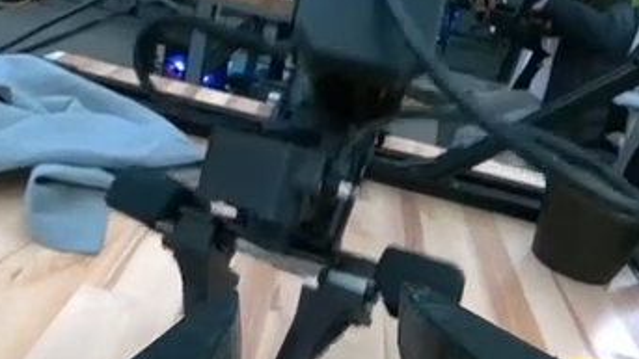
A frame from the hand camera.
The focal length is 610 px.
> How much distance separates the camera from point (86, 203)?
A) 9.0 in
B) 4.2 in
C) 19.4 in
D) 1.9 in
C
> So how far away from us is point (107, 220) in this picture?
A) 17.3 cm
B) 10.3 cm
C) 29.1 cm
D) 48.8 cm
D
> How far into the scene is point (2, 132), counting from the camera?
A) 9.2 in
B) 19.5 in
B
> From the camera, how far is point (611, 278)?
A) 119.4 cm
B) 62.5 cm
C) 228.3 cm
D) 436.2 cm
B
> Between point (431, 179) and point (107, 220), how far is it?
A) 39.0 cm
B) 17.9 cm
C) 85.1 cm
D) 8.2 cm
A
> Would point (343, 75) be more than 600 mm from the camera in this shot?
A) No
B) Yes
A
